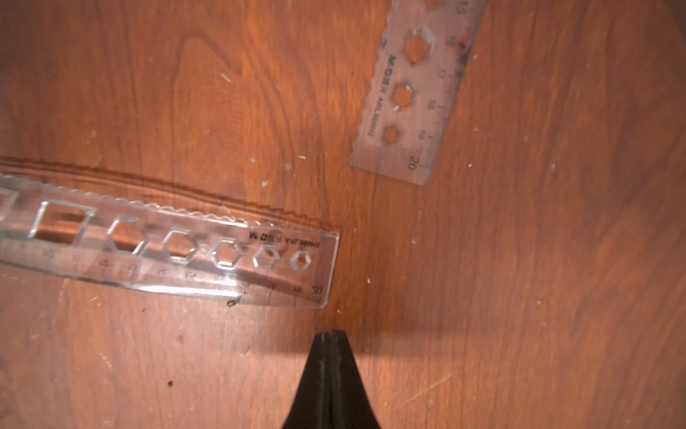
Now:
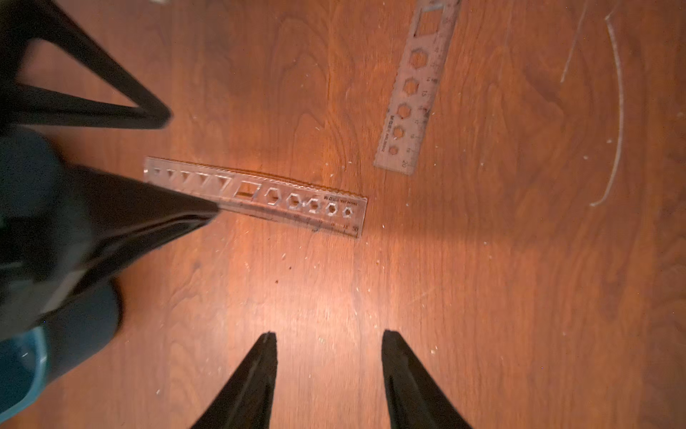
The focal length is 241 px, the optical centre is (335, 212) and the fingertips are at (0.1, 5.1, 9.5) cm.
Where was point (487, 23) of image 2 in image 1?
out of view
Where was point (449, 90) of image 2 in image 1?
[511, 4]
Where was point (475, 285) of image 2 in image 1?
[514, 367]
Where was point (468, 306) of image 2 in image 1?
[500, 397]
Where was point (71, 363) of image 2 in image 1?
out of view
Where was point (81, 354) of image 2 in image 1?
out of view
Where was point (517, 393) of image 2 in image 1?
out of view
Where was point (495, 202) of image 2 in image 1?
[565, 235]
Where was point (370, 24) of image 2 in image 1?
out of view
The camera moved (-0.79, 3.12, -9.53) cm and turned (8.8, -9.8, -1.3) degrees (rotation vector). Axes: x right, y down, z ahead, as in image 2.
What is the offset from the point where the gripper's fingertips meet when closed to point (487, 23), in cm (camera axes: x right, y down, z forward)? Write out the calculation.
Same point in image 1: out of view, so can't triangulate
Depth ≈ 16.8 cm
Right of the camera ≈ 10.7 cm
Down from the camera ≈ -12.4 cm
Offset = (right, down, depth) − fingertips = (10.7, -12.4, 16.8) − (0.1, 5.1, 9.5) = (10.6, -17.5, 7.3) cm
Between the fingers? no
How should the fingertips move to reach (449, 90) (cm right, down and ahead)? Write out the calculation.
Same point in image 1: (511, 4)
Lens distortion: small
Corrected for the turn = (511, 4) rotated by (-8.8, 9.8, 1.3) degrees = (561, 42)
Shift in x = 561 − 449 = 112 px
Pixels from centre = 561 − 335 = 226 px
Depth = (focal length × move right − pixels from centre × move ahead) / shift = (241 × (-0.79) − 226 × (-9.53)) / 112 = (-190.39 − (-2153.78)) / 112 = 1963.39 / 112 = 17.5 cm
Right of the camera ≈ 8.3 cm
Down from the camera ≈ -8.3 cm
Offset = (right, down, depth) − fingertips = (8.3, -8.3, 17.5) − (0.1, 5.1, 9.5) = (8.2, -13.4, 8.0) cm
Between the fingers? no
